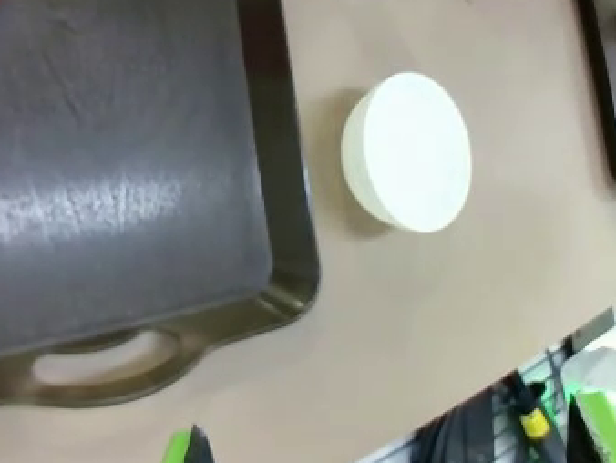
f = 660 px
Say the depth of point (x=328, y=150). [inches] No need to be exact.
18 inches

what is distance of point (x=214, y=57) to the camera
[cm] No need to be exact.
40 centimeters

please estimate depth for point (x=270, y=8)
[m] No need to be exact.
0.40 meters

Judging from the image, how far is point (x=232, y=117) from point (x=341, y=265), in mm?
130 millimeters

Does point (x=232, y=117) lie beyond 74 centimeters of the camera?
no

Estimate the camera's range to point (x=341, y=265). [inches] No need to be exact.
18 inches

